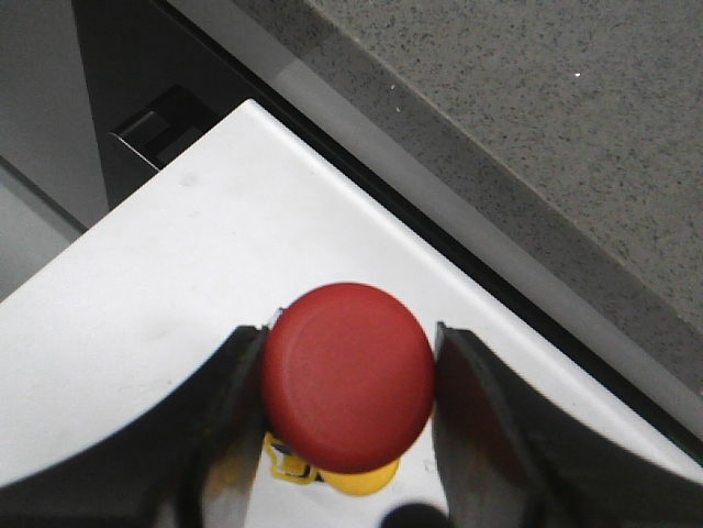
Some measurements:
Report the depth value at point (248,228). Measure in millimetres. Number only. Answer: 328
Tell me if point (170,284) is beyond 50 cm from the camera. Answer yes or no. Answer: No.
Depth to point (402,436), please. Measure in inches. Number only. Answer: 4.2
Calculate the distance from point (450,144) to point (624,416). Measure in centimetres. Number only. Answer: 22.1
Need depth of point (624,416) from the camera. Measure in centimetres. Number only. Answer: 35.9
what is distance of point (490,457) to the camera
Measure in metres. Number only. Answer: 0.086
